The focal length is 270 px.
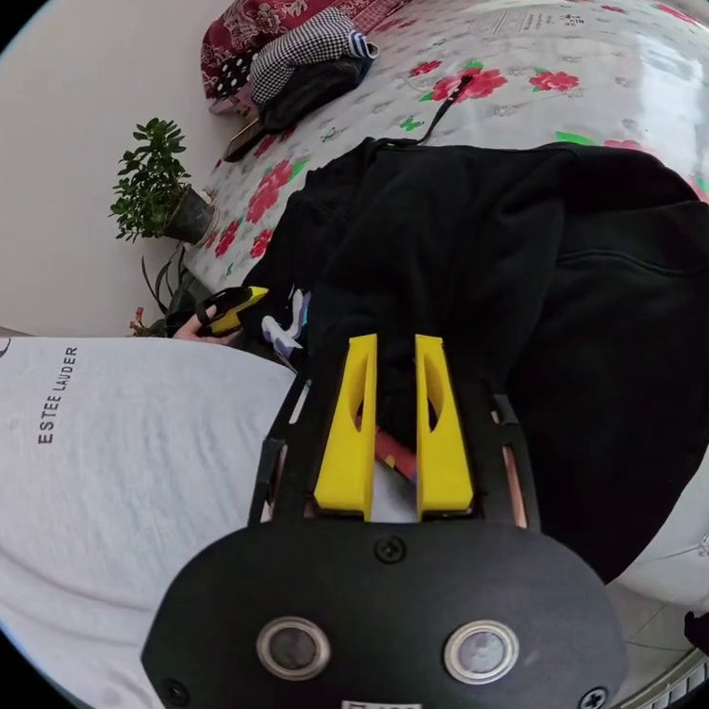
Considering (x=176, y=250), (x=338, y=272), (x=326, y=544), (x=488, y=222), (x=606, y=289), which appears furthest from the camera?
(x=176, y=250)

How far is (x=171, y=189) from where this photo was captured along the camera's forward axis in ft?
2.816

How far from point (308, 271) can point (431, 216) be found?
0.214 m

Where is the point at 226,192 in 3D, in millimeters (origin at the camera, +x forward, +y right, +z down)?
(1090, -648, -781)

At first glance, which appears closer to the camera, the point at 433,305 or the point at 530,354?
the point at 530,354

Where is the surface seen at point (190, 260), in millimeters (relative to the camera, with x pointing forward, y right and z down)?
(1162, -836, -461)

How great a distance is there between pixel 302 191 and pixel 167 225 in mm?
833

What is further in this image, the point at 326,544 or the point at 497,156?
the point at 497,156

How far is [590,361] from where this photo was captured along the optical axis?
0.152m

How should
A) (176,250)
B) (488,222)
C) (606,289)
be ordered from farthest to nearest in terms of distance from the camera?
(176,250)
(488,222)
(606,289)

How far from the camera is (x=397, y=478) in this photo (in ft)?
0.827

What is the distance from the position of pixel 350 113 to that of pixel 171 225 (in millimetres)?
832

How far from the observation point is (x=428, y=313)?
0.260m

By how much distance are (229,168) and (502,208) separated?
62.14 inches

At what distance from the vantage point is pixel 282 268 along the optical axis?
1.487ft

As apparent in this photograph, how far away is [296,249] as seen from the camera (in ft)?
1.415

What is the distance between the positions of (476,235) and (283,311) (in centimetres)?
33.1

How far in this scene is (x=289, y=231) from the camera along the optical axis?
44.7 cm

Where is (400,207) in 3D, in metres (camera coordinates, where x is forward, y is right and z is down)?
(0.270, 0.049, -0.166)

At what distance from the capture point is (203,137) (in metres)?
1.174

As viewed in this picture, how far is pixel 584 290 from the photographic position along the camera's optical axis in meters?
0.161

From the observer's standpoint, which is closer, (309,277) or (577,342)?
(577,342)

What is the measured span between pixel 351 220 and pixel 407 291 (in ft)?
0.533
